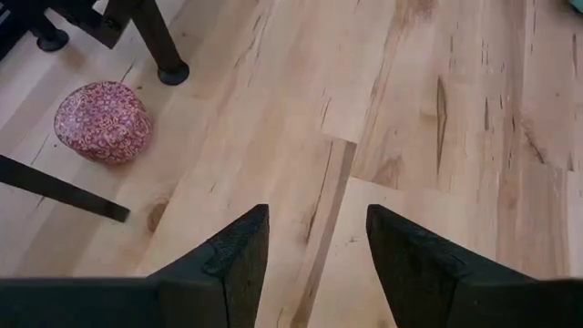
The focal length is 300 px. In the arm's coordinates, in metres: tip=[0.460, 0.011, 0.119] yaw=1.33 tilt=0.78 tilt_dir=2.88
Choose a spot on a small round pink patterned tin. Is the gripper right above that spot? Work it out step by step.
Small round pink patterned tin: pixel (102, 118)
Spot straight below the gripper: (306, 259)
Gap right in the image ≈ -0.152 m
Gap up in the image ≈ 0.095 m
Image right, in the arm's axes = (cos(yaw), sin(yaw)) = (cos(1.33), sin(1.33)) = (0.238, 0.971)
Image up, in the arm's axes = (-sin(yaw), cos(yaw)) = (-0.971, 0.238)
Move = gap right * image right + gap up * image up = -0.152 * (0.238, 0.971) + 0.095 * (-0.971, 0.238) = (-0.128, -0.125) m
Goal = tip + move = (0.460, 0.011) + (-0.128, -0.125) = (0.332, -0.114) m
Length of the move = sqrt((-0.128)^2 + (-0.125)^2) = 0.179 m
Lined up (within 0.02 m)? 0.179 >= 0.02, so no
